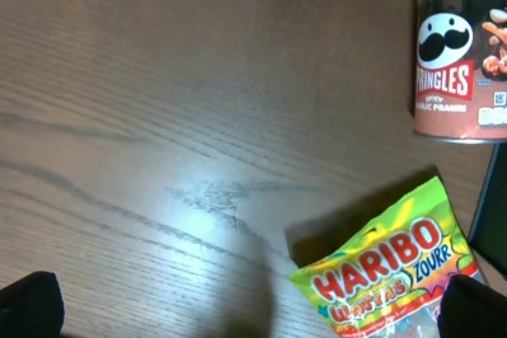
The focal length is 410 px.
(1) To shove the Haribo bag at <375, 286> toward the middle of the image, which side of it do you press on, left or right?
Solution: Right
(2) In a left-to-right scan of the image, is the Haribo bag at <375, 286> met after or before the midpoint?
Solution: After
